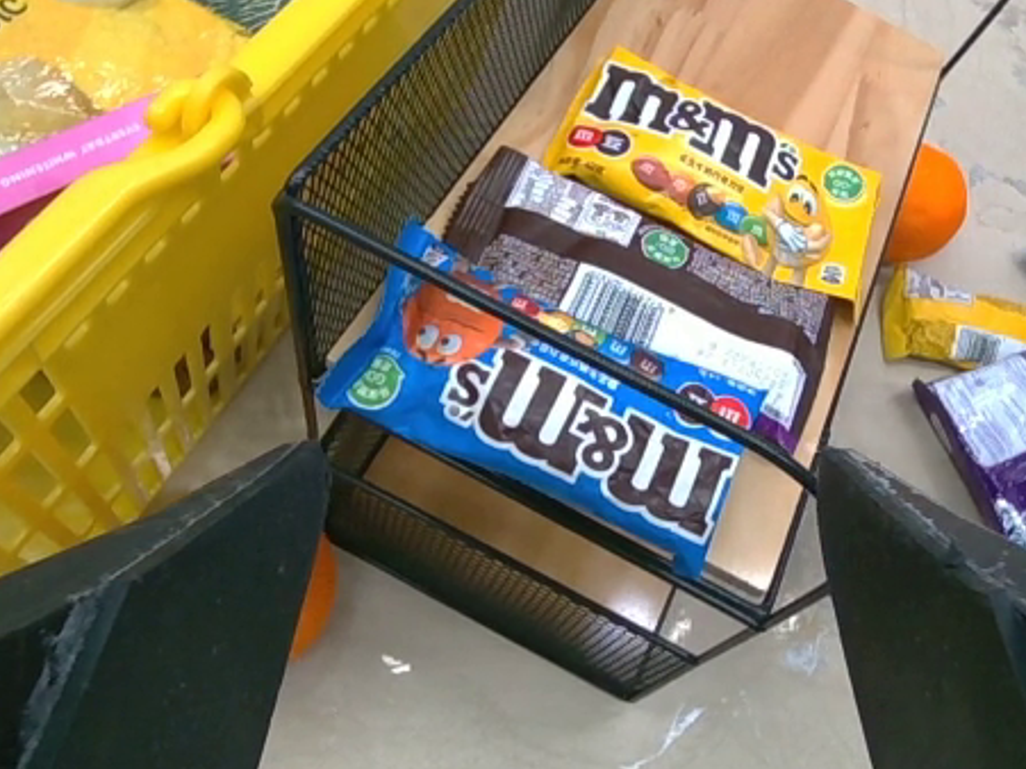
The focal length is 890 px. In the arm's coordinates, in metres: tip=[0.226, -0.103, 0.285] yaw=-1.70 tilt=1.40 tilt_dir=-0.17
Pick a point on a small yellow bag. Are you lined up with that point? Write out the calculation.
Small yellow bag: pixel (967, 317)
Going straight down, the gripper lands at: (429, 709)
Error right in the picture: about 0.296 m
Error up in the picture: about 0.226 m
Picture right, in the arm's axes = (cos(yaw), sin(yaw)) = (cos(-1.70), sin(-1.70)) = (-0.129, -0.992)
Picture up, in the arm's axes = (-sin(yaw), cos(yaw)) = (0.992, -0.129)
Move = error right * picture right + error up * picture up = 0.296 * (-0.129, -0.992) + 0.226 * (0.992, -0.129) = (0.186, -0.323) m
Goal = tip + move = (0.226, -0.103) + (0.186, -0.323) = (0.412, -0.426) m
Distance to move = sqrt(0.186^2 + (-0.323)^2) = 0.373 m
Lined up (within 0.02 m)? 0.373 >= 0.02, so no
